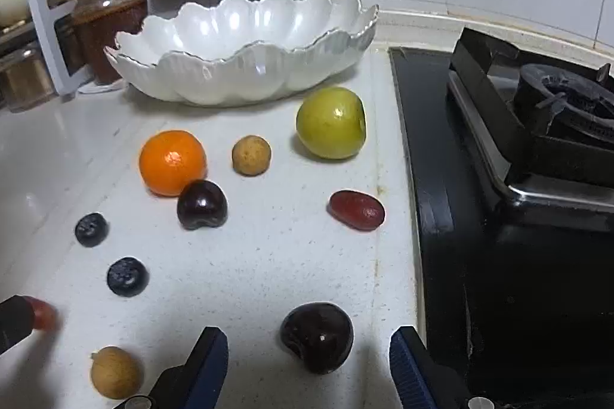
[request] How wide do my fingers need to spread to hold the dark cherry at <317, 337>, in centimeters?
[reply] 2.9 centimeters
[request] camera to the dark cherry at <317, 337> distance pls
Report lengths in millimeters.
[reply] 137 millimeters
